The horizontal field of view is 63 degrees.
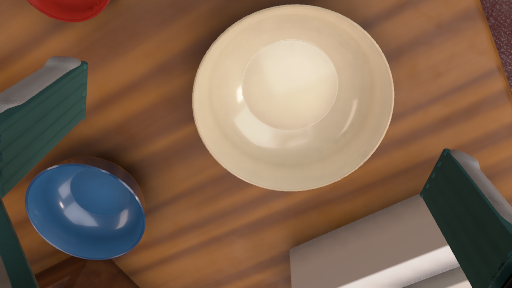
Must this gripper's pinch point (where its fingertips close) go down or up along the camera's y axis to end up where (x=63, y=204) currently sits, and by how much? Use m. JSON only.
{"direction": "down", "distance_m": 0.077}

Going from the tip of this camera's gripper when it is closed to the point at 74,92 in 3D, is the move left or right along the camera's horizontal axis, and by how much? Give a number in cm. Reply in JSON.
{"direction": "left", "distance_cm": 7.0}

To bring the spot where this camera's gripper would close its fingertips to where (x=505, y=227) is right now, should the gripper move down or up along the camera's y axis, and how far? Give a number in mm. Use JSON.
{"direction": "down", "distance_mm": 31}

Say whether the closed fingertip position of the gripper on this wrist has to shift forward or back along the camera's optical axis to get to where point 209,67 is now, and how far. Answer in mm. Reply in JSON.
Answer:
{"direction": "forward", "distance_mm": 207}

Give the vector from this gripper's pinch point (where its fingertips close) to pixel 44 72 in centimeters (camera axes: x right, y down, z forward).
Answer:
(-7.5, -1.9, -3.0)

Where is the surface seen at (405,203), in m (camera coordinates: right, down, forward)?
(0.173, 0.069, 0.485)

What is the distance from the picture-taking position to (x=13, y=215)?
52.3 centimetres

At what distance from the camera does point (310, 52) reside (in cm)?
40.7

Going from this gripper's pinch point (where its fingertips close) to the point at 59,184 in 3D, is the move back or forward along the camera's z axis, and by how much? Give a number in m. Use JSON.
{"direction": "forward", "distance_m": 0.311}

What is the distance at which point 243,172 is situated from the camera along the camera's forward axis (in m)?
0.418

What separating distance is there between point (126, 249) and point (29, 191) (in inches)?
4.75

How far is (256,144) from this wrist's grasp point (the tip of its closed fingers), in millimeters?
271

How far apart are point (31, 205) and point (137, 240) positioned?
0.120 m

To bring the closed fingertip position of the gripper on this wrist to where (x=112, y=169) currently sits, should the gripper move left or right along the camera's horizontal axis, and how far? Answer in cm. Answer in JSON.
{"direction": "left", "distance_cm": 15.4}

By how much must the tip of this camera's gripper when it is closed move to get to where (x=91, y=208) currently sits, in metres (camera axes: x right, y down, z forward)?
(-0.202, 0.083, 0.333)

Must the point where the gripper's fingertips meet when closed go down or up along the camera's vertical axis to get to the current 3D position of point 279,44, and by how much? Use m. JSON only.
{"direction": "up", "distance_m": 0.091}

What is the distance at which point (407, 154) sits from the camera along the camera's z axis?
1.521 feet

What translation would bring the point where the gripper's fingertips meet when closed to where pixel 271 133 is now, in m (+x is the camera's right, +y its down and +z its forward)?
(0.013, -0.006, 0.274)

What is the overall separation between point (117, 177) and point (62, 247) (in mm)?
126

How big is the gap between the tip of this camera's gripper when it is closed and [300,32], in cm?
24.5
